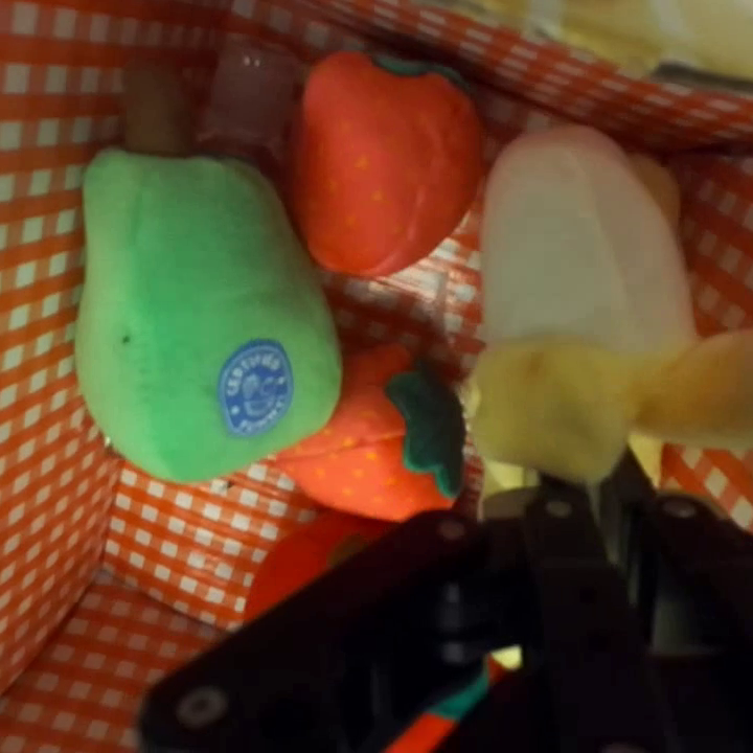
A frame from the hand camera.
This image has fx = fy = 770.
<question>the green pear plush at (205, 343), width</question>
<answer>0.050 meters.</answer>
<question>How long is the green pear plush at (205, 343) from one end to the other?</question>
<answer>0.077 meters.</answer>
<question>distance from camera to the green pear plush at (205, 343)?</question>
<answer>0.164 meters.</answer>
